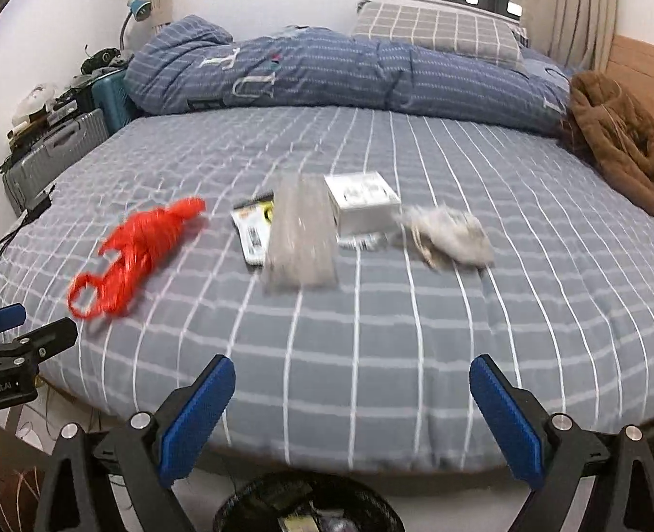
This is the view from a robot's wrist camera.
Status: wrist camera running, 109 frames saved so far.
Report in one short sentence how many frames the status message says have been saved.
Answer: The status message says 109 frames have been saved.
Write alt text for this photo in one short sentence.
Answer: A few small items, including a knotted red bag and a white box, lie on a bed with a grey checked sheet.
Which one is closer up, point (463,395) or the red plastic bag at pixel (137,253)?
Answer: point (463,395)
Is point (304,33) located more distant from the camera compared to the white box at pixel (362,201)? True or false?
Answer: True.
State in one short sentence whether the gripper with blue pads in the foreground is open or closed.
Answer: The gripper is open.
How far off is the blue quilt at pixel (348,76) from whoever took this picture in inches? A rough figure will do.
Answer: 28
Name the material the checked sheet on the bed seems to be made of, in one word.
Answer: Fabric
